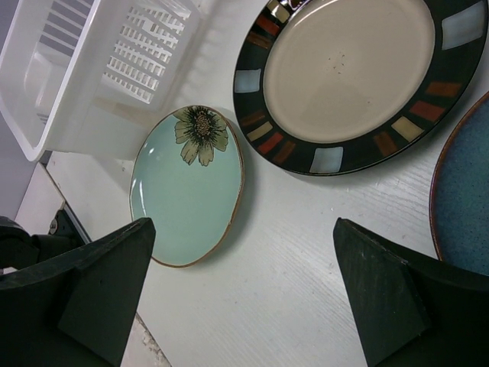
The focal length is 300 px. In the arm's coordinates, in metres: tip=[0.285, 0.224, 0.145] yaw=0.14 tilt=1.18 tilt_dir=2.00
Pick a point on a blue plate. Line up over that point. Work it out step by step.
Blue plate: at (459, 206)
Where the gripper would land: (337, 237)
Offset right in the image ≈ 0.090 m
Offset up in the image ≈ 0.017 m
Image right, in the arm's axes = (cos(yaw), sin(yaw)) = (cos(0.14), sin(0.14)) = (0.990, 0.140)
Image up, in the arm's axes = (-sin(yaw), cos(yaw)) = (-0.140, 0.990)
Move = offset right * image right + offset up * image up = 0.090 * (0.990, 0.140) + 0.017 * (-0.140, 0.990) = (0.087, 0.029) m
Goal = tip + move = (0.285, 0.224) + (0.087, 0.029) = (0.372, 0.253) m
Distance to move = sqrt(0.087^2 + 0.029^2) = 0.092 m
Lined up already (within 0.02 m)? 0.092 >= 0.02, so no
